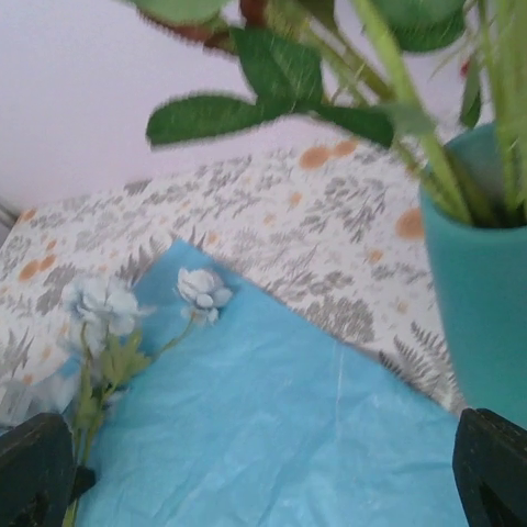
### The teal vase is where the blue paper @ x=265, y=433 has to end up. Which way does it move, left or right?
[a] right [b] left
a

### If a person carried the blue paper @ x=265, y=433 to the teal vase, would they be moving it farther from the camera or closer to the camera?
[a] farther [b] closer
b

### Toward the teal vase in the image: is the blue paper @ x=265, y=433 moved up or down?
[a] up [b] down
a

